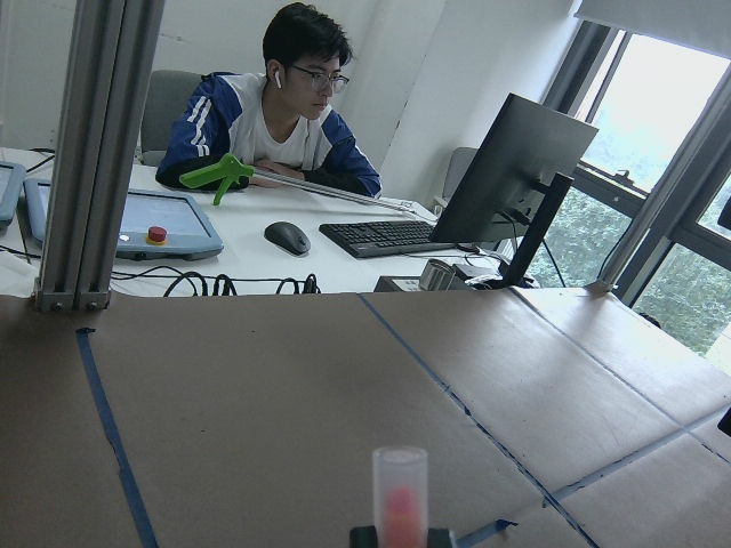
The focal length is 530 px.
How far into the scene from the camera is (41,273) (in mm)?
526

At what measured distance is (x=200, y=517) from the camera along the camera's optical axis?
1.332 ft

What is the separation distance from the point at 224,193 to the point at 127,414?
0.790 m

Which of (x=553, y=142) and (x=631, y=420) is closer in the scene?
(x=631, y=420)

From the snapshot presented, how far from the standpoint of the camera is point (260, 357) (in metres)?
0.605

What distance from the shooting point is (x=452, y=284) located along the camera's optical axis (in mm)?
1066

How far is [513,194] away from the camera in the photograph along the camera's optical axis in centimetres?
118.6

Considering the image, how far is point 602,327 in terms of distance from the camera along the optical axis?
1.113 meters

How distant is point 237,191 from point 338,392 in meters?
0.837

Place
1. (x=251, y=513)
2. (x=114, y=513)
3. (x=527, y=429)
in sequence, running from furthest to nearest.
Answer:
1. (x=527, y=429)
2. (x=251, y=513)
3. (x=114, y=513)

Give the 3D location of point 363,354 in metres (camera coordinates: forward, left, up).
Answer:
(0.688, 0.003, -0.100)

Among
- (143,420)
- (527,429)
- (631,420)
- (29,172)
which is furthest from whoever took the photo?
(29,172)

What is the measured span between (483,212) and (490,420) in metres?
0.582

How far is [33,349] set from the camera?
1.612 feet

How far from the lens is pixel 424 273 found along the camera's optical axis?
1.038 m

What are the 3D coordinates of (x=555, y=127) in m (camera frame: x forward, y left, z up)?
(1.138, -0.406, 0.321)

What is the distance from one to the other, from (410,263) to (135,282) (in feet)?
2.241

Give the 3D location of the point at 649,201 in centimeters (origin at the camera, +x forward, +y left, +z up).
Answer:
(122.0, -65.1, 17.4)

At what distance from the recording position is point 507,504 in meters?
0.543

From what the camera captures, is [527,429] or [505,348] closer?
[527,429]

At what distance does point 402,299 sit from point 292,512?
47.7 centimetres

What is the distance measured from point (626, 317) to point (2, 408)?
3.938 feet

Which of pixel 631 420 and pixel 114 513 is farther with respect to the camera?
pixel 631 420
